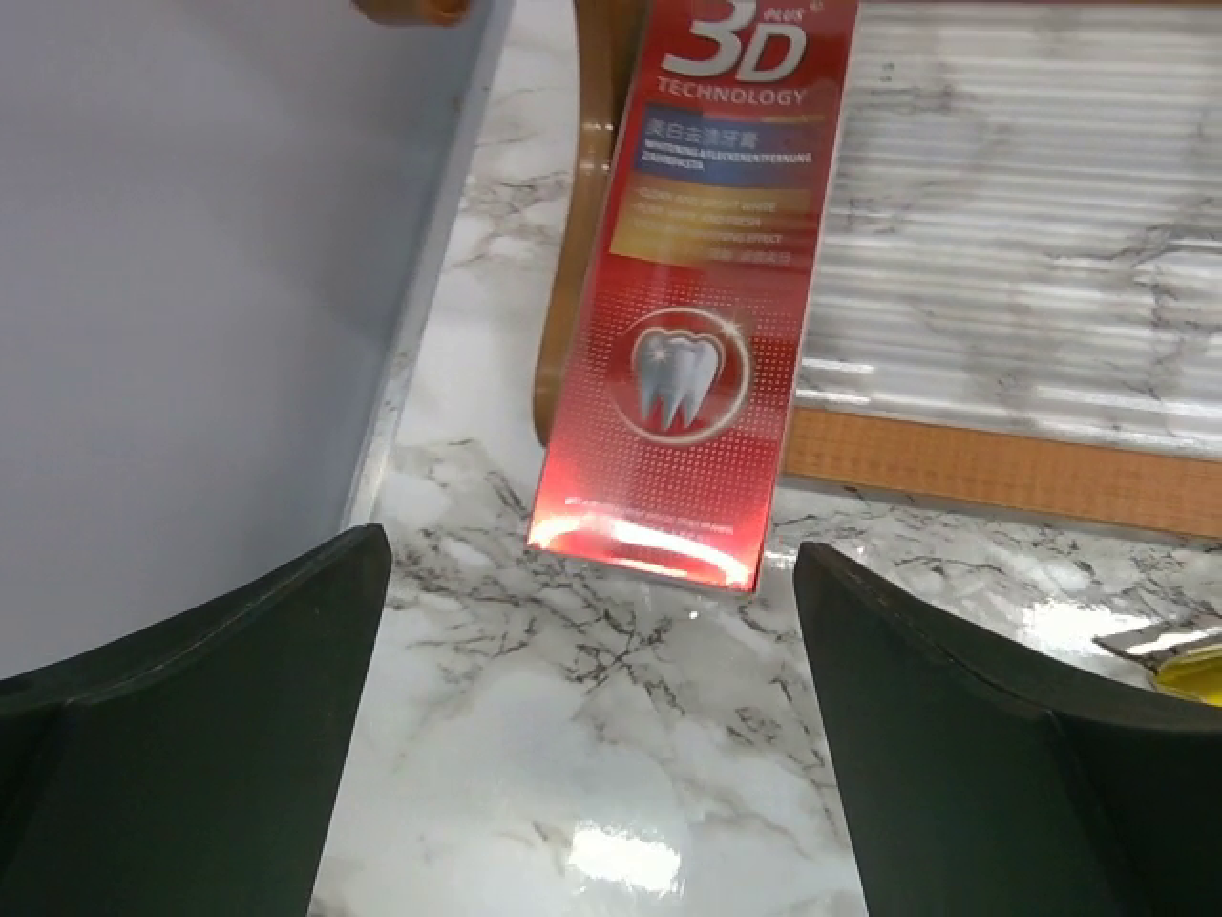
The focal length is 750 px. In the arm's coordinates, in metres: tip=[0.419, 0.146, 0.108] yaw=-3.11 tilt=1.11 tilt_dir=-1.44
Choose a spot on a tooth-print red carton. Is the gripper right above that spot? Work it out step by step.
Tooth-print red carton: at (669, 430)
Going straight down, the gripper lands at: (609, 572)
Error right in the image: about 0.015 m
Error up in the image: about 0.034 m
Image right, in the arm's axes = (cos(yaw), sin(yaw)) = (cos(-3.11), sin(-3.11)) = (-1.000, -0.032)
Image up, in the arm's axes = (-sin(yaw), cos(yaw)) = (0.032, -1.000)
Move = error right * image right + error up * image up = 0.015 * (-1.000, -0.032) + 0.034 * (0.032, -1.000) = (-0.014, -0.034) m
Target = tip + move = (0.419, 0.146) + (-0.014, -0.034) = (0.405, 0.112) m
Distance to move = sqrt((-0.014)^2 + (-0.034)^2) = 0.037 m
Lined up (within 0.02 m)? 0.037 >= 0.02, so no
